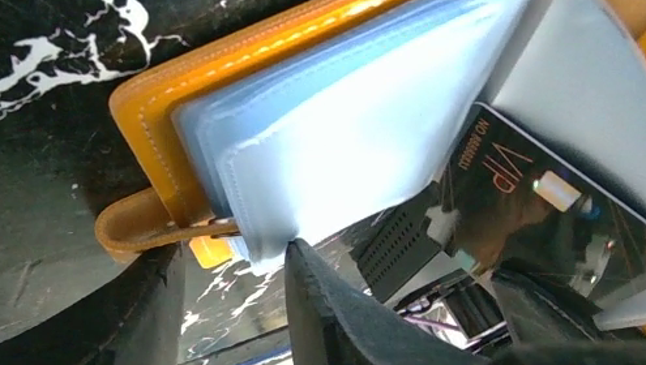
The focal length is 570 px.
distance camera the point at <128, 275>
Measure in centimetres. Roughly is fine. 11 centimetres.
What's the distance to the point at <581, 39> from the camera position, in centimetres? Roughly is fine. 11 centimetres.
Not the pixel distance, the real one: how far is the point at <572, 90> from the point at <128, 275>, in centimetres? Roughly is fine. 9 centimetres.
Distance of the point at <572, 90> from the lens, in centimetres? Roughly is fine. 12 centimetres.
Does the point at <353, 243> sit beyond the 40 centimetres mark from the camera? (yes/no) No.
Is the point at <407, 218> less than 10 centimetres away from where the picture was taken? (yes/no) No.
